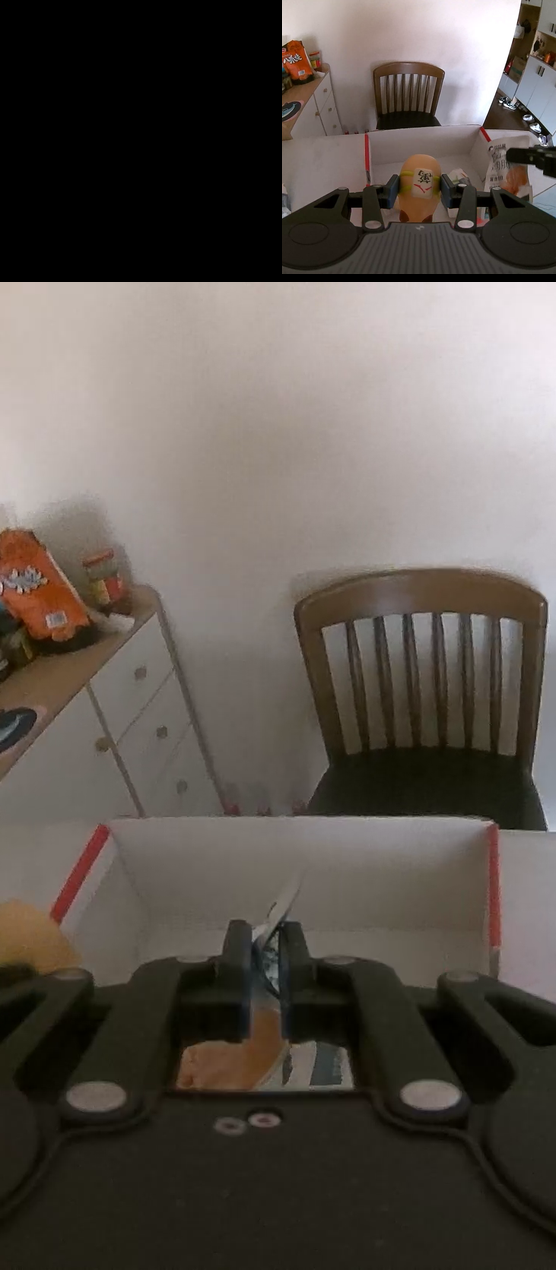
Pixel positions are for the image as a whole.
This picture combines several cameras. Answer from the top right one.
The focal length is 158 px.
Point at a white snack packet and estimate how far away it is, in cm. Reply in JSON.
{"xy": [509, 168], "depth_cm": 15.4}
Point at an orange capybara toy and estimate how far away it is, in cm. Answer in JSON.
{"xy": [421, 168], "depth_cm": 14.1}
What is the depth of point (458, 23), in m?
0.768
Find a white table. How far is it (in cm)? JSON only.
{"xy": [315, 156], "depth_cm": 37.9}
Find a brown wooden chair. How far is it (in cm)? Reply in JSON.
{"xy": [408, 94], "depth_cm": 106.7}
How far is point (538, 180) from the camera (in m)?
0.398
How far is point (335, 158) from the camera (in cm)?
38.6
